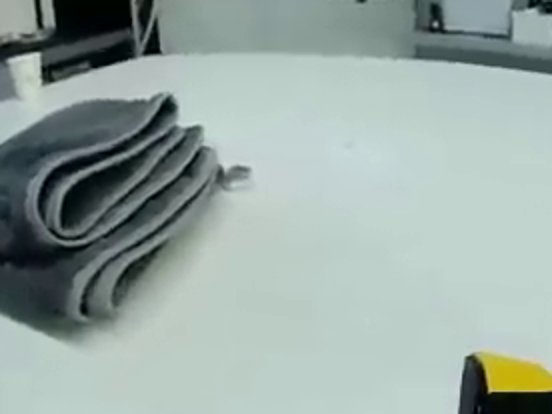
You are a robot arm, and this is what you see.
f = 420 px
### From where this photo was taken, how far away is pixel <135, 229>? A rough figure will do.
21 centimeters.

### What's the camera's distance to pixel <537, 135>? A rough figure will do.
42 centimeters.

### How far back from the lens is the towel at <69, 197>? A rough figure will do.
21 centimeters.

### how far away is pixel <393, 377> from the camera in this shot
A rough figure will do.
17 centimeters.

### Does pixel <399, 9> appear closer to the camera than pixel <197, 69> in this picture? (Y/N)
N.

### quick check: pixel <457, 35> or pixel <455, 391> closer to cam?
Pixel <455, 391>.

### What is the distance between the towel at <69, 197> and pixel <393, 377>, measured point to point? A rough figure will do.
18 centimeters.

